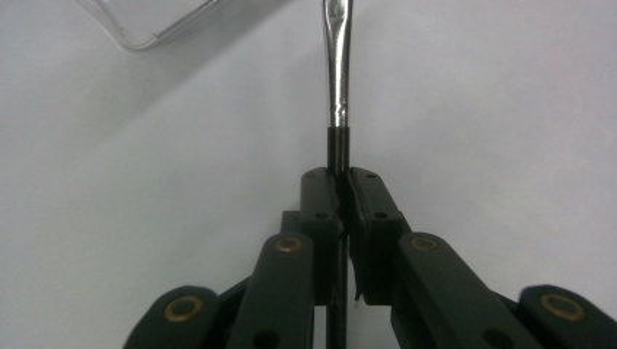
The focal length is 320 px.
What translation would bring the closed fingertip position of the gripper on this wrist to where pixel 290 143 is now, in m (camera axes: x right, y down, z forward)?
(-0.018, -0.021, 0.021)

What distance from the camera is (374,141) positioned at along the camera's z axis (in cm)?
13.9

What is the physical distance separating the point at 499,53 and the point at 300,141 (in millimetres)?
105

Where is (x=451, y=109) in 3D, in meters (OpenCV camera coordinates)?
(0.066, -0.030, 0.145)

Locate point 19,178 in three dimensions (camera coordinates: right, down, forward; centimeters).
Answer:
(-11.2, 0.1, 12.1)

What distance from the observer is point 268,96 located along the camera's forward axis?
0.134m

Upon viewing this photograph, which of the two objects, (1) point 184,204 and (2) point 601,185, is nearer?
(1) point 184,204

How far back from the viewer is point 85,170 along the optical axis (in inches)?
4.88

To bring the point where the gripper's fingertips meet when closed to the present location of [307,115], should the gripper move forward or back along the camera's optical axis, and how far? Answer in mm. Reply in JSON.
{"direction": "forward", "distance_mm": 23}

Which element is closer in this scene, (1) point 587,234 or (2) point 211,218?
(2) point 211,218

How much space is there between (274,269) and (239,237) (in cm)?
7.4

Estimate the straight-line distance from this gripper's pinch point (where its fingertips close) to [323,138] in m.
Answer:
0.033

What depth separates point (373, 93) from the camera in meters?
0.140

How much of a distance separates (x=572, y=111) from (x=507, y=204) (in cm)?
5.8

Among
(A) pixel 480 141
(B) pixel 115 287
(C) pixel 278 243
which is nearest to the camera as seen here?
(C) pixel 278 243

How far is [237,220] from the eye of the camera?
0.130 m

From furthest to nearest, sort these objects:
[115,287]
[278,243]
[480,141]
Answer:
[480,141] → [115,287] → [278,243]

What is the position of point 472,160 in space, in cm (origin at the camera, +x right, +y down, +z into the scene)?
(7.5, -0.6, 14.4)

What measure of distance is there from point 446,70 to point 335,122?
0.088m

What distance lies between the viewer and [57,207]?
0.122 meters

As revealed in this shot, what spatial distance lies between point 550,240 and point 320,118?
0.123 m

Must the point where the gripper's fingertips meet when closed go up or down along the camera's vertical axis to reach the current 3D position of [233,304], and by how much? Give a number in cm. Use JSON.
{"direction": "down", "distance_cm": 1.9}

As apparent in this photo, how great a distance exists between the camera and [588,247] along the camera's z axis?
150mm

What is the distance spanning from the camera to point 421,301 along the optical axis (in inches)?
2.28

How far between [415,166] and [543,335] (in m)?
0.096

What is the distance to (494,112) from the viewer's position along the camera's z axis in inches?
5.79

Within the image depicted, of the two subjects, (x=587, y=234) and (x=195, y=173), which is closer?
(x=195, y=173)
